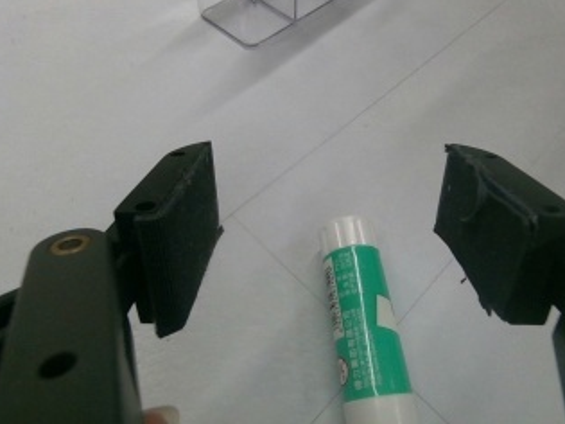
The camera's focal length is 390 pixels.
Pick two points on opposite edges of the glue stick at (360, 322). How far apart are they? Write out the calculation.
True span ≈ 2.4 cm
Endpoints: (332, 326), (394, 318)
Apparent span = √((394 − 332)² + (326 − 318)²) = 63 px
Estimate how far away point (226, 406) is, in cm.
15.0
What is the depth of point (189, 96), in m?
0.24
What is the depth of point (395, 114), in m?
0.23
